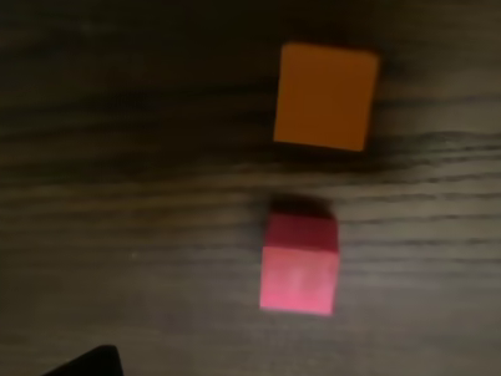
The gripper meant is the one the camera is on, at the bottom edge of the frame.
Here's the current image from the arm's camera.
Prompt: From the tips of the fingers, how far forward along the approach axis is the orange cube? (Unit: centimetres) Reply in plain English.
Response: 4.6 cm or so.

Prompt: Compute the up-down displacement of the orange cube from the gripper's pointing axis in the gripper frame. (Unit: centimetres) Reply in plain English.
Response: You need 6.2 cm up.

